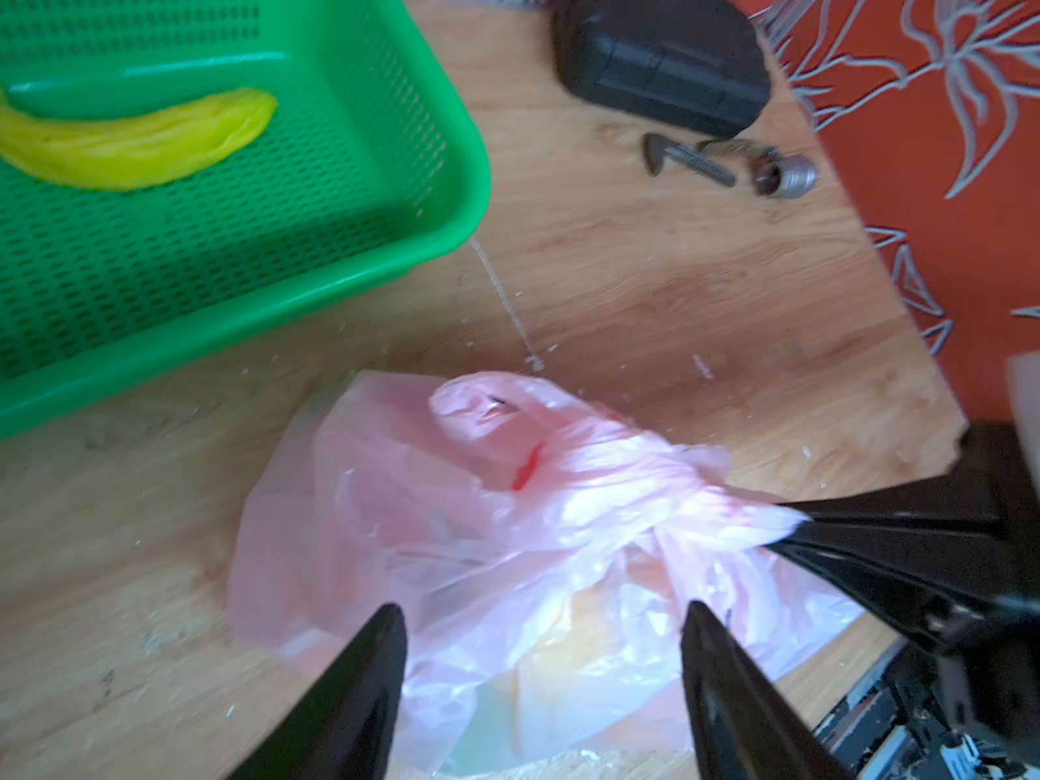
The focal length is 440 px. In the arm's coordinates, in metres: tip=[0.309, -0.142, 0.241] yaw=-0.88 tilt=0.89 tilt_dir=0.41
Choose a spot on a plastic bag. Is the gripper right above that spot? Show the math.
Plastic bag: pixel (541, 586)
Spot straight below the gripper: (480, 605)
Gap right in the picture ~ 0.019 m
Gap up in the picture ~ 0.005 m
Picture right, in the arm's axes = (cos(yaw), sin(yaw)) = (cos(-0.88), sin(-0.88)) = (0.637, -0.771)
Picture up, in the arm's axes = (-sin(yaw), cos(yaw)) = (0.771, 0.637)
Move = gap right * picture right + gap up * picture up = 0.019 * (0.637, -0.771) + 0.005 * (0.771, 0.637) = (0.016, -0.011) m
Goal = tip + move = (0.309, -0.142) + (0.016, -0.011) = (0.325, -0.153) m
Distance to move = sqrt(0.016**2 + (-0.011)**2) = 0.019 m
Lined up (within 0.02 m)? 0.019 < 0.02, so yes
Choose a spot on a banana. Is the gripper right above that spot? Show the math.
Banana: pixel (134, 153)
Spot straight below the gripper: (480, 605)
Gap right in the picture ~ -0.199 m
Gap up in the picture ~ 0.230 m
Picture right, in the arm's axes = (cos(yaw), sin(yaw)) = (cos(-0.88), sin(-0.88)) = (0.637, -0.771)
Picture up, in the arm's axes = (-sin(yaw), cos(yaw)) = (0.771, 0.637)
Move = gap right * picture right + gap up * picture up = -0.199 * (0.637, -0.771) + 0.230 * (0.771, 0.637) = (0.051, 0.300) m
Goal = tip + move = (0.309, -0.142) + (0.051, 0.300) = (0.360, 0.158) m
Distance to move = sqrt(0.051**2 + 0.300**2) = 0.304 m
Lined up (within 0.02 m)? 0.304 >= 0.02, so no
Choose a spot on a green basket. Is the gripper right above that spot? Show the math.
Green basket: pixel (69, 290)
Spot straight below the gripper: (480, 605)
Gap right in the picture ~ -0.223 m
Gap up in the picture ~ 0.154 m
Picture right, in the arm's axes = (cos(yaw), sin(yaw)) = (cos(-0.88), sin(-0.88)) = (0.637, -0.771)
Picture up, in the arm's axes = (-sin(yaw), cos(yaw)) = (0.771, 0.637)
Move = gap right * picture right + gap up * picture up = -0.223 * (0.637, -0.771) + 0.154 * (0.771, 0.637) = (-0.023, 0.270) m
Goal = tip + move = (0.309, -0.142) + (-0.023, 0.270) = (0.286, 0.128) m
Distance to move = sqrt((-0.023)**2 + 0.270**2) = 0.271 m
Lined up (within 0.02 m)? 0.271 >= 0.02, so no
